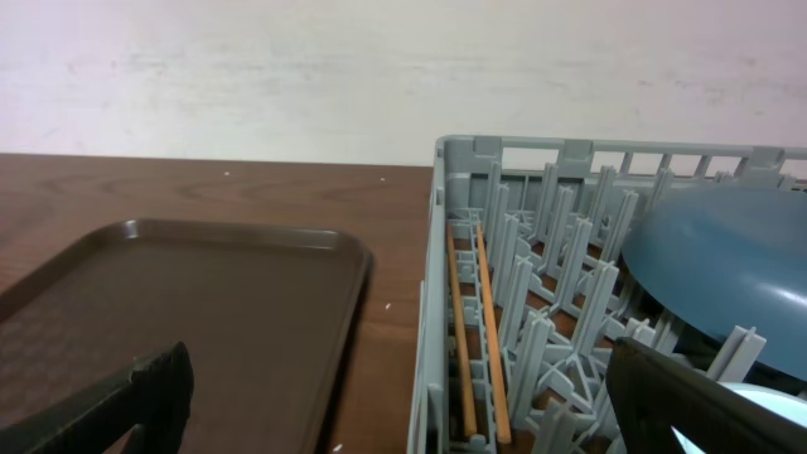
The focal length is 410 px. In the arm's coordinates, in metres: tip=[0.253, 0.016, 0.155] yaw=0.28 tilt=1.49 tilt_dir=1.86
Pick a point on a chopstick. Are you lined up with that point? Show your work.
Chopstick: pixel (499, 399)
Spot straight below the gripper: below the picture
Gap right in the picture ≈ 0.058 m
Gap up in the picture ≈ 0.103 m
Picture right, in the arm's axes = (cos(yaw), sin(yaw)) = (cos(0.28), sin(0.28)) = (0.961, 0.276)
Picture up, in the arm's axes = (-sin(yaw), cos(yaw)) = (-0.276, 0.961)
Move = gap right × picture right + gap up × picture up = 0.058 × (0.961, 0.276) + 0.103 × (-0.276, 0.961) = (0.027, 0.115) m
New position = tip + move = (0.253, 0.016) + (0.027, 0.115) = (0.280, 0.131) m
Length of the move = √(0.027² + 0.115²) = 0.118 m
Lined up (within 0.02 m)? 0.118 ≥ 0.02, so no
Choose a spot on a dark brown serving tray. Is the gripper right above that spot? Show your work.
Dark brown serving tray: pixel (242, 290)
Spot straight below the gripper: below the picture
Gap right in the picture ≈ -0.148 m
Gap up in the picture ≈ 0.227 m
Picture right, in the arm's axes = (cos(yaw), sin(yaw)) = (cos(0.28), sin(0.28)) = (0.961, 0.276)
Picture up, in the arm's axes = (-sin(yaw), cos(yaw)) = (-0.276, 0.961)
Move = gap right × picture right + gap up × picture up = -0.148 × (0.961, 0.276) + 0.227 × (-0.276, 0.961) = (-0.205, 0.177) m
New position = tip + move = (0.253, 0.016) + (-0.205, 0.177) = (0.048, 0.193) m
Length of the move = √((-0.205)² + 0.177²) = 0.271 m
Lined up (within 0.02 m)? 0.271 ≥ 0.02, so no
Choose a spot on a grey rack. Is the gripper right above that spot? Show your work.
Grey rack: pixel (568, 207)
Spot straight below the gripper: below the picture
Gap right in the picture ≈ 0.145 m
Gap up in the picture ≈ 0.263 m
Picture right, in the arm's axes = (cos(yaw), sin(yaw)) = (cos(0.28), sin(0.28)) = (0.961, 0.276)
Picture up, in the arm's axes = (-sin(yaw), cos(yaw)) = (-0.276, 0.961)
Move = gap right × picture right + gap up × picture up = 0.145 × (0.961, 0.276) + 0.263 × (-0.276, 0.961) = (0.067, 0.293) m
New position = tip + move = (0.253, 0.016) + (0.067, 0.293) = (0.320, 0.309) m
Length of the move = √(0.067² + 0.293²) = 0.301 m
Lined up (within 0.02 m)? 0.301 ≥ 0.02, so no
